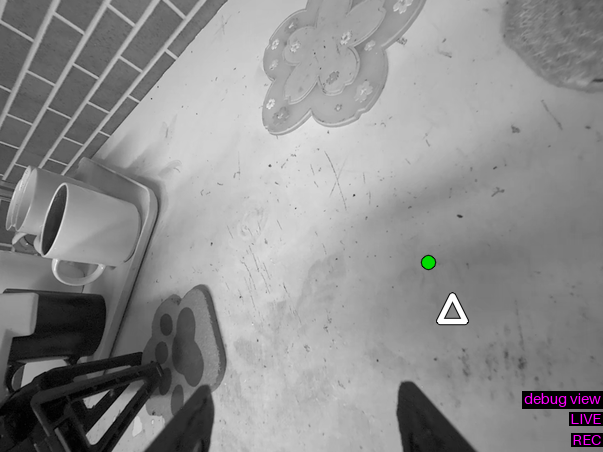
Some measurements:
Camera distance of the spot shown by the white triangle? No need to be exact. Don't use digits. Six inches
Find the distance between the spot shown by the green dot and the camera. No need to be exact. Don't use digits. Six inches
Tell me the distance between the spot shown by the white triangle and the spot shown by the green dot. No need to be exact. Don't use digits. One inch
